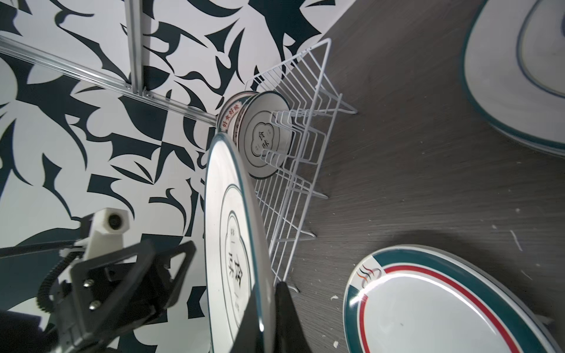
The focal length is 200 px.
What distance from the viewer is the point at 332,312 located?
318 millimetres

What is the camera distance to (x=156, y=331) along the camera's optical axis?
2.169 ft

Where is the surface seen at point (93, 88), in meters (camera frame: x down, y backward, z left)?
(-0.291, -0.685, 0.618)

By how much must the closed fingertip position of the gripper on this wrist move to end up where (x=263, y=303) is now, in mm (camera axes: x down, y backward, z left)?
(-11, 28, 3)

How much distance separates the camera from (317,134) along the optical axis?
42.9 cm

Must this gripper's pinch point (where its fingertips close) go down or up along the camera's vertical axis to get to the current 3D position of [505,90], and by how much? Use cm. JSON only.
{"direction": "up", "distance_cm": 12.7}

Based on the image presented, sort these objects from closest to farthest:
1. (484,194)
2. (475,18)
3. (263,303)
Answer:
(263,303)
(484,194)
(475,18)

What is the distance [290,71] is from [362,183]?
38.0 centimetres

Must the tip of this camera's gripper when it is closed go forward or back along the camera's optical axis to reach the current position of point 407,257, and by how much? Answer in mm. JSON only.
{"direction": "forward", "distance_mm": 120}

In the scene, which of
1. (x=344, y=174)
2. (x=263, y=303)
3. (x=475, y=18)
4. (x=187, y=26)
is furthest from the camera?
(x=187, y=26)

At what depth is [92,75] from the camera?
668mm

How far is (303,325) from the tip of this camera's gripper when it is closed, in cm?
34.4

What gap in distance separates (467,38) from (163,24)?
2.133 feet

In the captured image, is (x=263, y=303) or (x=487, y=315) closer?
(x=263, y=303)

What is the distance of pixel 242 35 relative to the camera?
0.555 metres

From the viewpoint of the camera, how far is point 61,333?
183 mm

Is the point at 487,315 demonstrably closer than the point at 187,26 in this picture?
Yes

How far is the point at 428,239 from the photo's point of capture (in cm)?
22.9

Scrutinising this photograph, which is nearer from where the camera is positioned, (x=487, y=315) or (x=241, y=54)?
(x=487, y=315)

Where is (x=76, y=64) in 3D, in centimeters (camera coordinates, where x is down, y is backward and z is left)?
(-35.1, -64.8, 64.0)

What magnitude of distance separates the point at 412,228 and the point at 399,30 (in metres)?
0.283

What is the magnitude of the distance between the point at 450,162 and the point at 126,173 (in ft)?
2.803

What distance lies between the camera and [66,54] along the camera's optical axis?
0.616 m

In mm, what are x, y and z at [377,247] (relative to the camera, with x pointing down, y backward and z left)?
(91, -277, -149)

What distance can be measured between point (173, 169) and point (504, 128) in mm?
839

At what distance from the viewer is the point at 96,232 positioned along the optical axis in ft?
0.767

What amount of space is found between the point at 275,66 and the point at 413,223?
55.4cm
